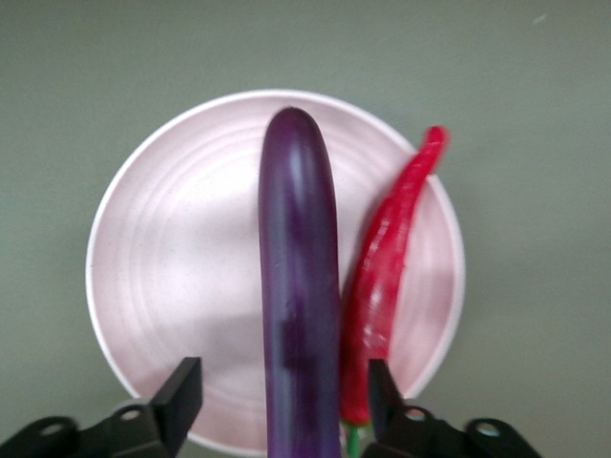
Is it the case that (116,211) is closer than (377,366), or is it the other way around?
(377,366)

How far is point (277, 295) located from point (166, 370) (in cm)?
9.4

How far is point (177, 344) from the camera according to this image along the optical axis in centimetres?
21.3

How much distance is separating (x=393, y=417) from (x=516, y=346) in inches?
6.43

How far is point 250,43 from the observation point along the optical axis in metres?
0.206

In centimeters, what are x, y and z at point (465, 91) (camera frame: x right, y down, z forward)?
(9.2, -8.3, 21.5)

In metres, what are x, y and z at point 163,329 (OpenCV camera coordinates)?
(-0.083, 0.055, 0.210)

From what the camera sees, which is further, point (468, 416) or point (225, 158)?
point (468, 416)

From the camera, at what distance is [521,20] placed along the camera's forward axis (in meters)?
0.213

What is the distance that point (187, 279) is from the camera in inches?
8.30

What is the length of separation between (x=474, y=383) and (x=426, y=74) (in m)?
0.193

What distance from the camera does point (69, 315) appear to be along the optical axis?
215 mm

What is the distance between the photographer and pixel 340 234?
215 mm

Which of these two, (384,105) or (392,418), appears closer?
(392,418)

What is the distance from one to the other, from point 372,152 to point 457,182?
60mm

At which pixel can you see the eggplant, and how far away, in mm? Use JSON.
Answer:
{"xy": [298, 286], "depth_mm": 164}

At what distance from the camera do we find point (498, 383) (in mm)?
235

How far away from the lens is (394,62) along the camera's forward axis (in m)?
0.211

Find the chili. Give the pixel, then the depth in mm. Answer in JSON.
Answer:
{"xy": [387, 277], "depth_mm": 198}
